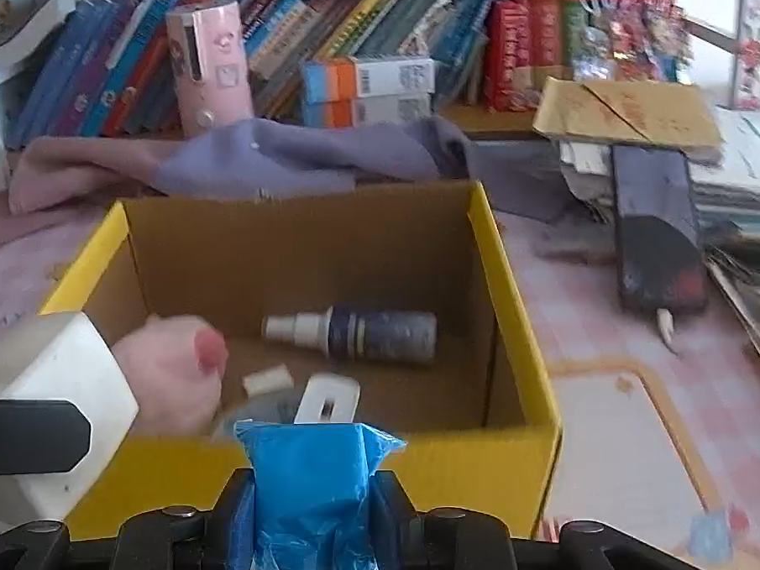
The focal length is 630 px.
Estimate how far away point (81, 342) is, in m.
0.170
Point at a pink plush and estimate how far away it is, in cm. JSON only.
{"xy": [176, 366], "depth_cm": 33.5}
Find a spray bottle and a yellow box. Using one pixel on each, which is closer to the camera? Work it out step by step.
Spray bottle: at (355, 332), depth: about 41.6 cm
Yellow box: at (532, 450), depth: about 21.6 cm
Compare the depths: 21.6 < 41.6
Closer: yellow box
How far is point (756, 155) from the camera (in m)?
0.478
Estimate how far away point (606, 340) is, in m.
0.429
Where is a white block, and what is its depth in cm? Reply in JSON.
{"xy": [65, 363], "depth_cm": 16.4}
